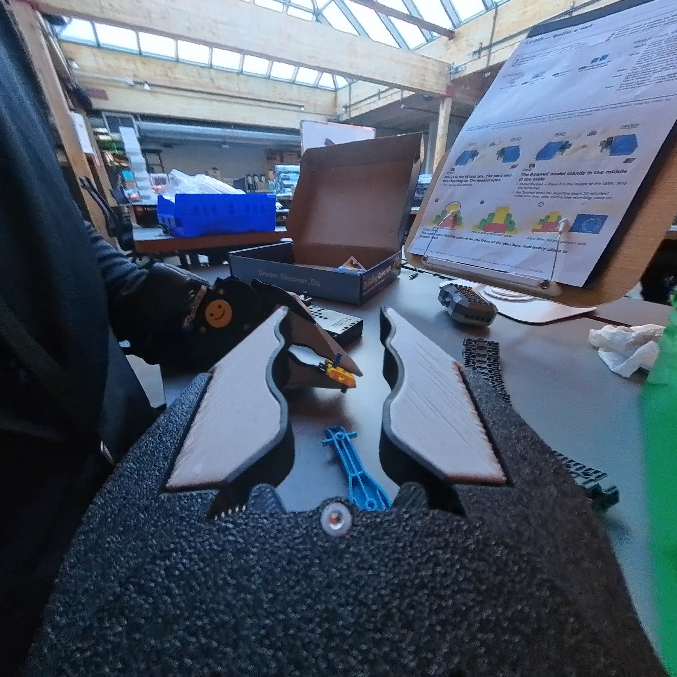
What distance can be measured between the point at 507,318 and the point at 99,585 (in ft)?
1.69

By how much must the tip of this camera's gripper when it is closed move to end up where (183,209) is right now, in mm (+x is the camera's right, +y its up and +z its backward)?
(-389, 310, -562)

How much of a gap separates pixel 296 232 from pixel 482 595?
2.714ft

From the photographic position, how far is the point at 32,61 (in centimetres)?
322.6

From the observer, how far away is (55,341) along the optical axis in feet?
0.56

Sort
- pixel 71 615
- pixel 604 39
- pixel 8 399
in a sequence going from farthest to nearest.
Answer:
1. pixel 604 39
2. pixel 8 399
3. pixel 71 615

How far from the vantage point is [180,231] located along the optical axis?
74.5cm

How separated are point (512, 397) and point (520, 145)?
0.40 m

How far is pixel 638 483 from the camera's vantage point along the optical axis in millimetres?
196

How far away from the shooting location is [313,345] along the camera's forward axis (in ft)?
0.85

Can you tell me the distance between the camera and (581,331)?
40.7 cm

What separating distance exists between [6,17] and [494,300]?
61.0 cm

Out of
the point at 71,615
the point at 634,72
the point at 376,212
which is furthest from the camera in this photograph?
the point at 376,212

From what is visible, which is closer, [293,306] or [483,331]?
[293,306]

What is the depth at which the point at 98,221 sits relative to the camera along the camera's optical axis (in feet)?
12.66

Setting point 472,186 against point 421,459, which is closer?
point 421,459

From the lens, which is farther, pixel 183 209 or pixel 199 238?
pixel 199 238

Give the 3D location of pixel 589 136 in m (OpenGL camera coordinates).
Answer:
(0.330, 0.266, -0.373)

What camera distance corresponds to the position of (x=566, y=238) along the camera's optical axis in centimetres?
37.1

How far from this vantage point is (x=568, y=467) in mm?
194

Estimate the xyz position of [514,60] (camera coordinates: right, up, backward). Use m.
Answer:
(0.314, 0.496, -0.508)

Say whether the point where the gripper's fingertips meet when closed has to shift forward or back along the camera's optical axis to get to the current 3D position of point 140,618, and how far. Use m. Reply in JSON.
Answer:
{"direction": "back", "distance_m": 0.112}

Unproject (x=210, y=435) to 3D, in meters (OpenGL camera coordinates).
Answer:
(-0.032, -0.024, -0.071)

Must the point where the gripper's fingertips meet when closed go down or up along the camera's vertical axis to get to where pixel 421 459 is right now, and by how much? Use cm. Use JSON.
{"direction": "down", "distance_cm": 4.2}

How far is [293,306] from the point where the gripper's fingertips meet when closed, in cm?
11.8

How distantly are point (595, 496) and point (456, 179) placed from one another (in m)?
0.50

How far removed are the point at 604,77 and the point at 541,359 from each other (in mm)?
402
